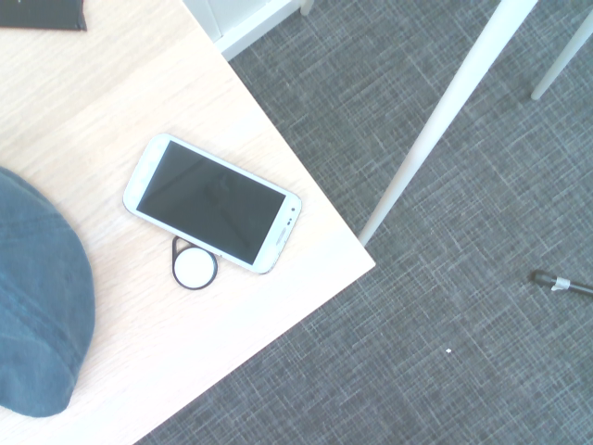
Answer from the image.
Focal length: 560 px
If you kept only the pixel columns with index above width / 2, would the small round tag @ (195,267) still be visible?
no

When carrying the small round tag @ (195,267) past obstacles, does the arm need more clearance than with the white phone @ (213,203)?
no

